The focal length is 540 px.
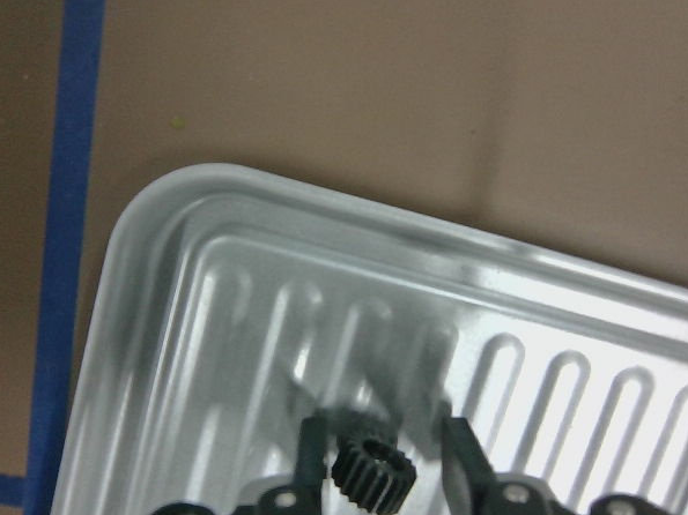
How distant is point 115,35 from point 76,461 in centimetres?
11.6

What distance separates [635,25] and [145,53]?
0.13 m

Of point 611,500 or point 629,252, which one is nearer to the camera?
point 611,500

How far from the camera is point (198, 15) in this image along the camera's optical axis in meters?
0.14

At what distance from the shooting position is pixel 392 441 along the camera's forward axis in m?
0.15

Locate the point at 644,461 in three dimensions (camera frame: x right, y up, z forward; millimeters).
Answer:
(90, -61, 160)

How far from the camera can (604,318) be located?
0.501 ft

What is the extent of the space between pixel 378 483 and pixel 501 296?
0.06 m

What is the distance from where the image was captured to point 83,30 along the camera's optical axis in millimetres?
138

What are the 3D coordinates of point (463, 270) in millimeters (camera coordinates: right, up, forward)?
(33, -4, 148)

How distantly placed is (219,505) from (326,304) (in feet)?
0.22

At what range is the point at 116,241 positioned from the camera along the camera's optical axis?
140mm

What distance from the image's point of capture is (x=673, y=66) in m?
0.14

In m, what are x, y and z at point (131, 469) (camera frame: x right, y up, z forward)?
(-0.061, -0.061, 0.154)

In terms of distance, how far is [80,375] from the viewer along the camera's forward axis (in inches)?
5.75

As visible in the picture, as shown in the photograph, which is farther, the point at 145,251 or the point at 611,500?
the point at 145,251

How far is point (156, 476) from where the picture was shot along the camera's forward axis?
0.509 ft

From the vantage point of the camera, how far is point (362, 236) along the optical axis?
0.14 metres

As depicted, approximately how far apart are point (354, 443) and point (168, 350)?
5.7 cm
